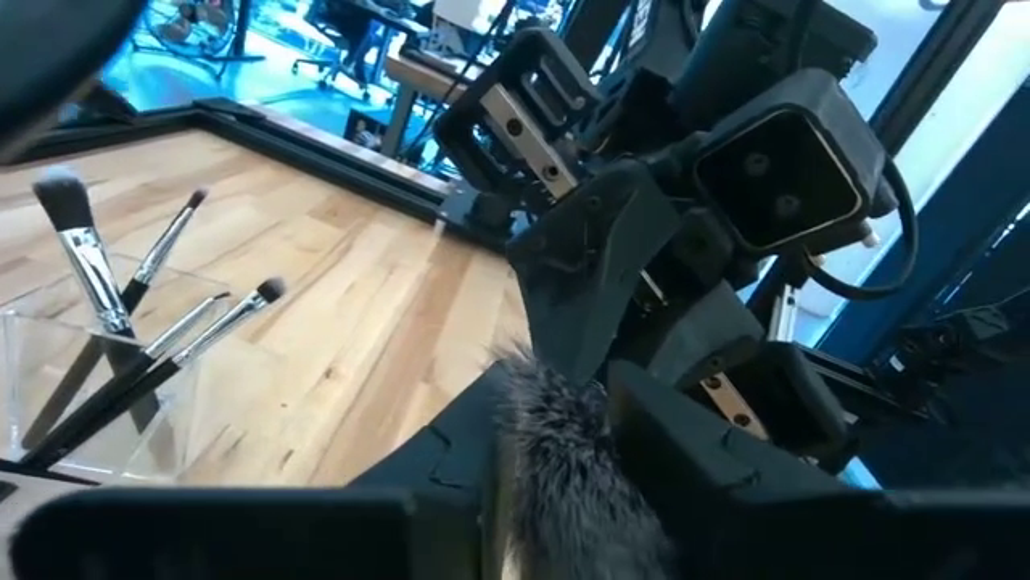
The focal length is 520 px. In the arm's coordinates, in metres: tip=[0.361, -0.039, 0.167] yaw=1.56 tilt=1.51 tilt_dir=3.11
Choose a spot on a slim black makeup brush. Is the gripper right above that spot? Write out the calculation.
Slim black makeup brush: at (73, 379)
Spot straight below the gripper: below the picture
Gap right in the picture ≈ -0.174 m
Gap up in the picture ≈ 0.104 m
Picture right, in the arm's axes = (cos(yaw), sin(yaw)) = (cos(1.56), sin(1.56)) = (0.011, 1.000)
Picture up, in the arm's axes = (-sin(yaw), cos(yaw)) = (-1.000, 0.011)
Move = gap right × picture right + gap up × picture up = -0.174 × (0.011, 1.000) + 0.104 × (-1.000, 0.011) = (-0.106, -0.173) m
Target = tip + move = (0.361, -0.039) + (-0.106, -0.173) = (0.255, -0.212) m
Length of the move = √((-0.106)² + (-0.173)²) = 0.203 m
Lined up (within 0.02 m)? 0.203 ≥ 0.02, so no
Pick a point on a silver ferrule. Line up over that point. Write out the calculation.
Silver ferrule: at (81, 240)
Spot straight below the gripper: below the picture
Gap right in the picture ≈ -0.184 m
Gap up in the picture ≈ 0.119 m
Picture right, in the arm's axes = (cos(yaw), sin(yaw)) = (cos(1.56), sin(1.56)) = (0.011, 1.000)
Picture up, in the arm's axes = (-sin(yaw), cos(yaw)) = (-1.000, 0.011)
Move = gap right × picture right + gap up × picture up = -0.184 × (0.011, 1.000) + 0.119 × (-1.000, 0.011) = (-0.121, -0.183) m
Target = tip + move = (0.361, -0.039) + (-0.121, -0.183) = (0.240, -0.222) m
Length of the move = √((-0.121)² + (-0.183)²) = 0.219 m
Already lined up (within 0.02 m)? 0.219 ≥ 0.02, so no
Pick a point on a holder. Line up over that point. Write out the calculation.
Holder: at (37, 361)
Spot straight below the gripper: below the picture
Gap right in the picture ≈ -0.193 m
Gap up in the picture ≈ 0.109 m
Picture right, in the arm's axes = (cos(yaw), sin(yaw)) = (cos(1.56), sin(1.56)) = (0.011, 1.000)
Picture up, in the arm's axes = (-sin(yaw), cos(yaw)) = (-1.000, 0.011)
Move = gap right × picture right + gap up × picture up = -0.193 × (0.011, 1.000) + 0.109 × (-1.000, 0.011) = (-0.111, -0.192) m
Target = tip + move = (0.361, -0.039) + (-0.111, -0.192) = (0.250, -0.231) m
Length of the move = √((-0.111)² + (-0.192)²) = 0.222 m
Already lined up (within 0.02 m)? 0.222 ≥ 0.02, so no
